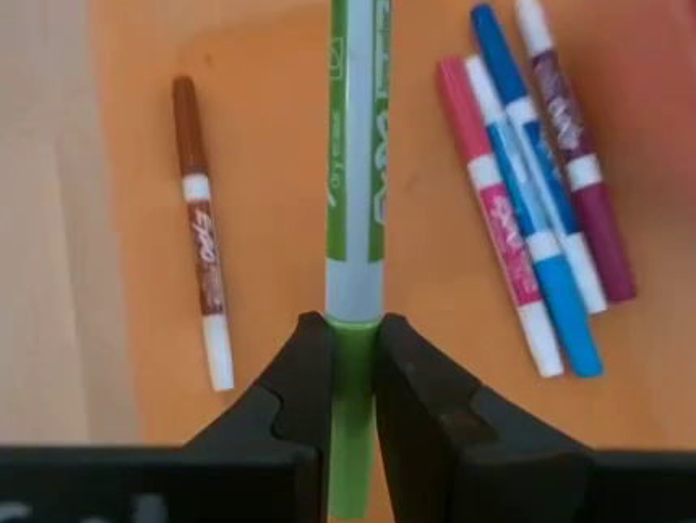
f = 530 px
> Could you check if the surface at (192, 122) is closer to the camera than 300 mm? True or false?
true
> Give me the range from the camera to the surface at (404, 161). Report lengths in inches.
roughly 9.0 in
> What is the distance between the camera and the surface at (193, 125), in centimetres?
roughly 22.5 cm
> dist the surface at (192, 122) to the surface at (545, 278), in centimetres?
roughly 15.7 cm
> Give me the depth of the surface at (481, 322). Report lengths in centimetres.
roughly 21.7 cm
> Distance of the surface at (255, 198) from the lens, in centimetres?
roughly 22.7 cm
